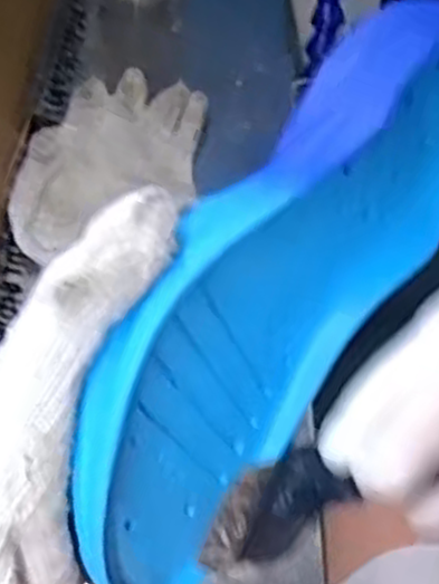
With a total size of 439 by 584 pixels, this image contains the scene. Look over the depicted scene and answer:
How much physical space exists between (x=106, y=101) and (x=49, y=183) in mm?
97

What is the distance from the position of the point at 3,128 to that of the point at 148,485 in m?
0.397

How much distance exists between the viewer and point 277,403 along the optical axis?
0.310 metres

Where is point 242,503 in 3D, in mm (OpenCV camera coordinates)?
(8, 71, 297)

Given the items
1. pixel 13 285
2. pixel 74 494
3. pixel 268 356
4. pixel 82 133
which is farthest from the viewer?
pixel 82 133

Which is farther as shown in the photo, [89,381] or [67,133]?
[67,133]

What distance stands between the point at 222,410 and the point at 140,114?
1.306ft

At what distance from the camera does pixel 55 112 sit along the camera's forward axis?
0.668m

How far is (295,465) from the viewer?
0.959 ft

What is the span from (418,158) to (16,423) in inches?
7.06

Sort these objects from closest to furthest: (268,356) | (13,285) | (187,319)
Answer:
(187,319)
(268,356)
(13,285)

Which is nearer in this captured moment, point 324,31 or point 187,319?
point 187,319

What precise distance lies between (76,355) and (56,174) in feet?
1.240

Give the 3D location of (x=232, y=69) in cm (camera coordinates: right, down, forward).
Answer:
(1.1, -18.4, 71.0)

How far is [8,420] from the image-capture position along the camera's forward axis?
9.21 inches

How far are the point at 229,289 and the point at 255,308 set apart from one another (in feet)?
0.056

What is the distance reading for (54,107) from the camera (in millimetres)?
668

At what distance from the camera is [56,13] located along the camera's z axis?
70.1 cm

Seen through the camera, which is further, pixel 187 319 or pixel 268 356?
pixel 268 356

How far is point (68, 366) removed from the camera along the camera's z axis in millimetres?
238

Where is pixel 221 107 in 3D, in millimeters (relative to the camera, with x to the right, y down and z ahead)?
(2, -143, 667)

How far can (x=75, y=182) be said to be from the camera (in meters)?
0.600

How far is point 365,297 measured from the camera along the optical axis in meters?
0.319
